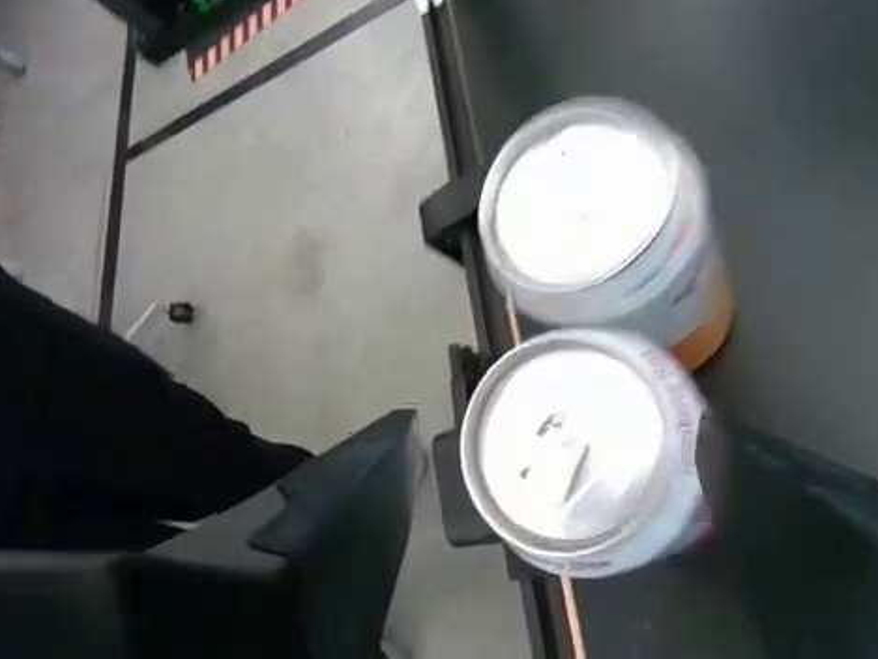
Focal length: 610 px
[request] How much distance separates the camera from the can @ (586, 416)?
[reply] approximately 6 inches
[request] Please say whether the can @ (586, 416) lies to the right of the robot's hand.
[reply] yes
